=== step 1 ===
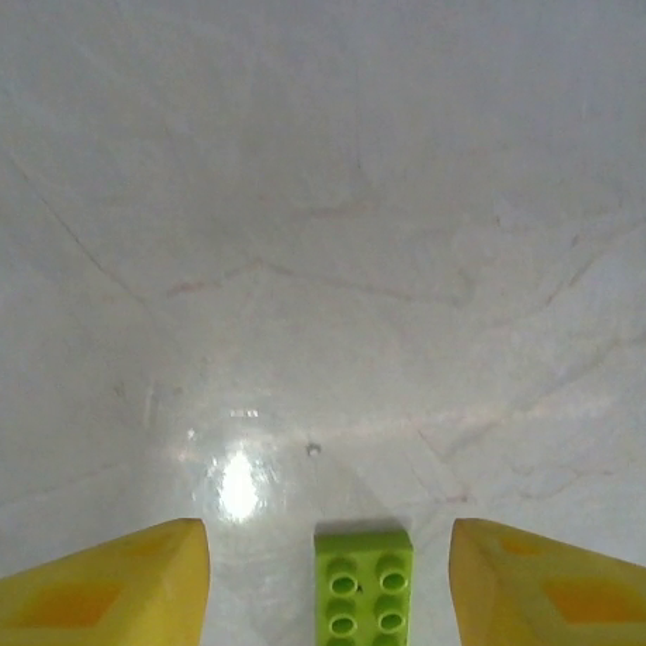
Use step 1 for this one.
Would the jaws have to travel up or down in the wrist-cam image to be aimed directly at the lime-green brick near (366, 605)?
Down
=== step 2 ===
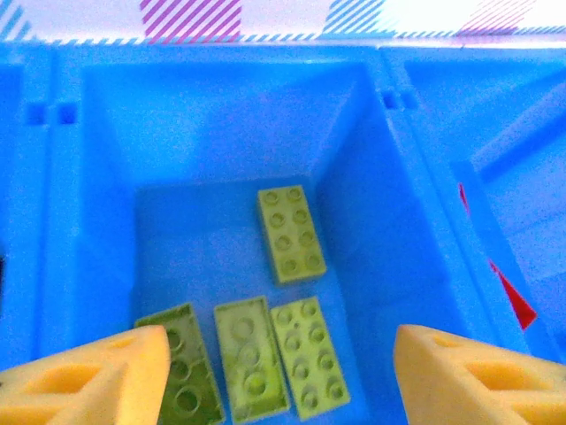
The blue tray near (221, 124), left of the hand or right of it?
Left
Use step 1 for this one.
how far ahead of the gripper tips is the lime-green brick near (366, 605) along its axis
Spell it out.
Two inches
